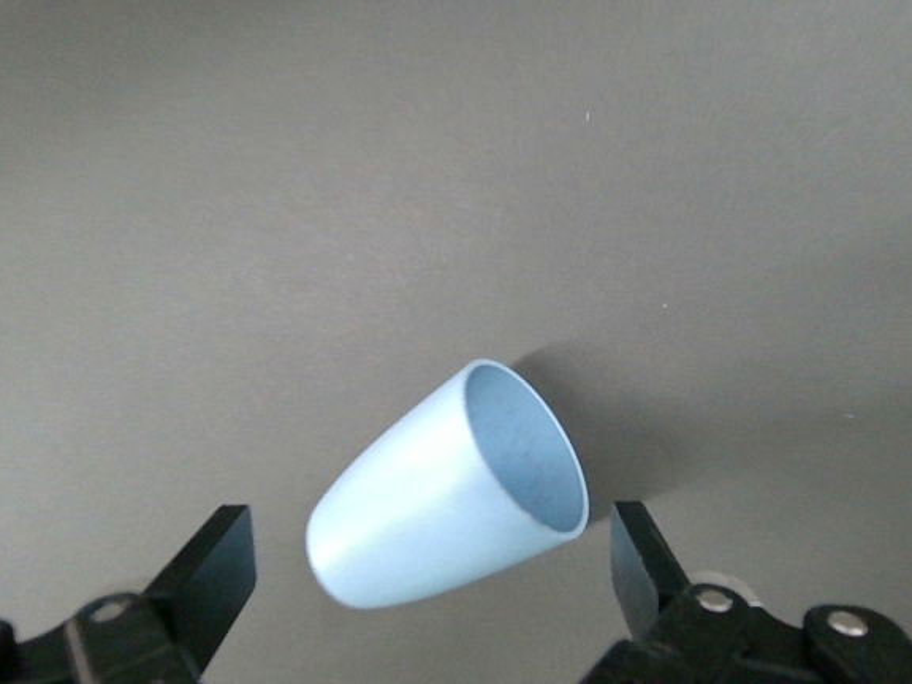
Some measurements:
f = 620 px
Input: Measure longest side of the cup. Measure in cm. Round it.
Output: The estimate for the length of the cup is 11 cm.
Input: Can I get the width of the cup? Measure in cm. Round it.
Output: The cup is approximately 6 cm in width.
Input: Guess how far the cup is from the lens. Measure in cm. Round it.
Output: From the viewpoint of this photo, the cup is 20 cm away.
